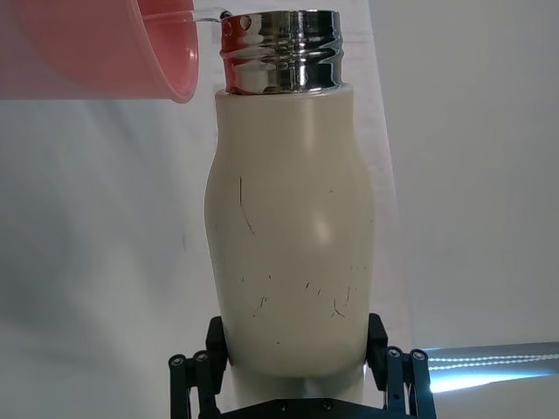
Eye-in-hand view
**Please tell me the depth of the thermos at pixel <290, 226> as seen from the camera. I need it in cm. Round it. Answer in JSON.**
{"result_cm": 11}

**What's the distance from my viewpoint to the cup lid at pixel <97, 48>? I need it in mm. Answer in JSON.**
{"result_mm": 94}

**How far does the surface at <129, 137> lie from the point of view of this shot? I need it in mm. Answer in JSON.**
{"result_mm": 263}

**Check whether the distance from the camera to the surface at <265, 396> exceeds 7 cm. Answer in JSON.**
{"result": true}

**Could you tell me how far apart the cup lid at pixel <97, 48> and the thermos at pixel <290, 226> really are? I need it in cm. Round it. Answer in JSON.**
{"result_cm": 8}

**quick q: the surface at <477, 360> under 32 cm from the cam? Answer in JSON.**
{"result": false}

